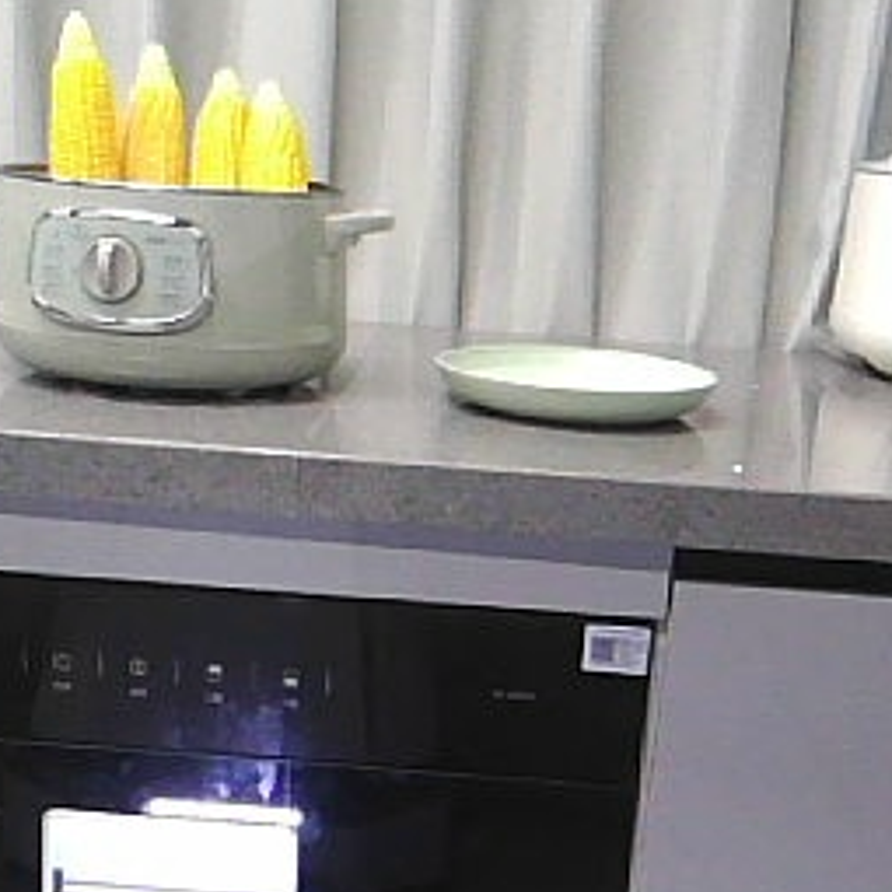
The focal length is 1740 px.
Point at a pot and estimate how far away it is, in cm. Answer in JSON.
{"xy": [176, 288], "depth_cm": 118.7}
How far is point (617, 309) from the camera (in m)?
1.630
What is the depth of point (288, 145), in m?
1.312
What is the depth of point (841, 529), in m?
1.033
